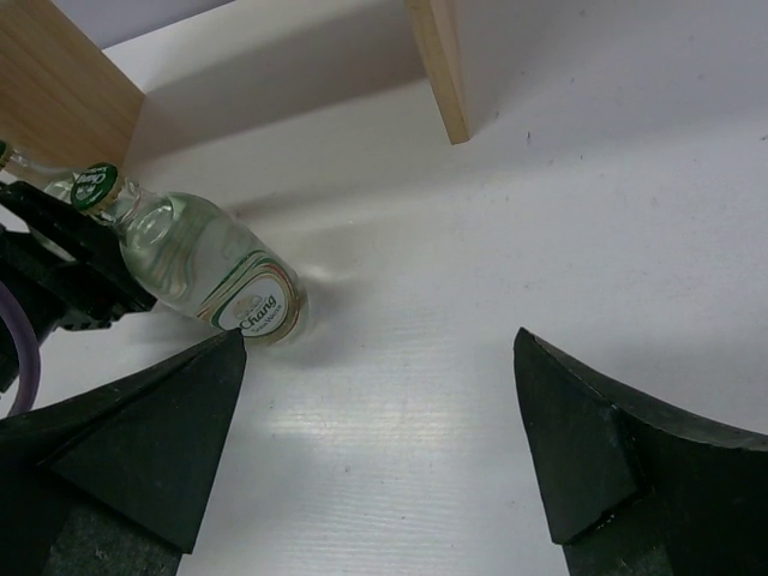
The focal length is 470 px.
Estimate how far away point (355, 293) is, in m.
0.348
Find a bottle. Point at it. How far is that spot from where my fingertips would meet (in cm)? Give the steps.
Where the fingertips would meet: pixel (376, 344), depth ≈ 14.9 cm
Bottle: pixel (193, 257), depth ≈ 25.7 cm
Forward = object depth - fingertip depth = 25.7 - 14.9 = 10.8 cm
Right of the fingertips ≈ -10.4 cm
Down from the fingertips ≈ -3.4 cm
Total distance = √(forward² + right² + down²) = √(10.8² + (-10.4)² + (-3.4)²) = 15.4 cm
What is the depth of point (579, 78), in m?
0.363
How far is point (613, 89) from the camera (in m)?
0.348
